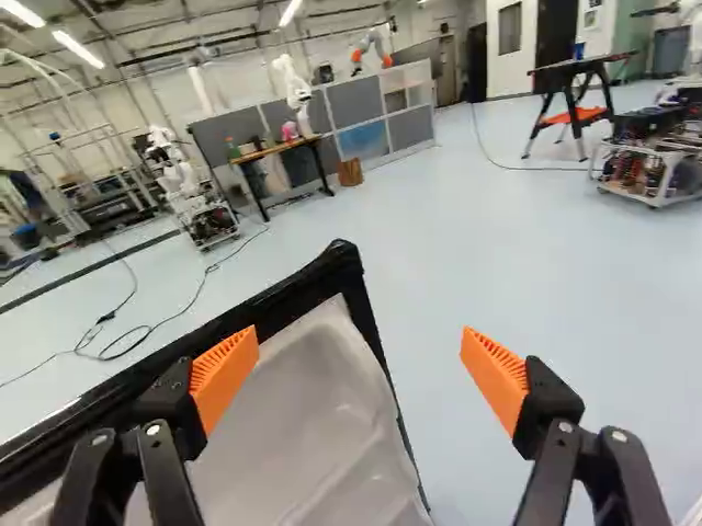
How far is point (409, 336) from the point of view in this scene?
119.9 centimetres

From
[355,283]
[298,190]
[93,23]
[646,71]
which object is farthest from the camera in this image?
[646,71]

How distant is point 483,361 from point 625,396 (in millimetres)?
1048

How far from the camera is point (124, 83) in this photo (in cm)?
491.2

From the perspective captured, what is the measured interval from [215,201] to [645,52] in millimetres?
8363

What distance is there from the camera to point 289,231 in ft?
8.779

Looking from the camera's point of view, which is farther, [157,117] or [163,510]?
[157,117]

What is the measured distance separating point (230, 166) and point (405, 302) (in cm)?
289.9

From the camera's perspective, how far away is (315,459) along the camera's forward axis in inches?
10.09

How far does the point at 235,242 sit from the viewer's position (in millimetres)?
2778

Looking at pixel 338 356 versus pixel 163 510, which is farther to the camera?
pixel 338 356

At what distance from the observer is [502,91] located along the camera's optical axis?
22.927 feet

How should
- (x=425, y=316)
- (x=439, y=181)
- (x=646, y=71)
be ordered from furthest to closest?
(x=646, y=71) → (x=439, y=181) → (x=425, y=316)

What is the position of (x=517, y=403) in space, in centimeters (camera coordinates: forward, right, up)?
(11.9, 7.1, -6.0)

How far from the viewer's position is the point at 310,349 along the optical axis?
0.785 ft

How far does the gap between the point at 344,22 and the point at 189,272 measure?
6.845 meters

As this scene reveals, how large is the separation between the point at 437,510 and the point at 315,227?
2.313 metres

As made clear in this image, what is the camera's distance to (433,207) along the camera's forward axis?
92.12 inches

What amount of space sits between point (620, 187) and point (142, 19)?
763.7 centimetres

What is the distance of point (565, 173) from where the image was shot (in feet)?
7.502

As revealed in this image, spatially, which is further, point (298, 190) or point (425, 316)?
point (298, 190)

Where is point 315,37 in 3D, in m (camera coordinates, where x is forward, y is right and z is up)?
(5.767, -1.052, 5.284)

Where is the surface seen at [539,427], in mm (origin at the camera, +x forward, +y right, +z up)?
(108, 74, -65)
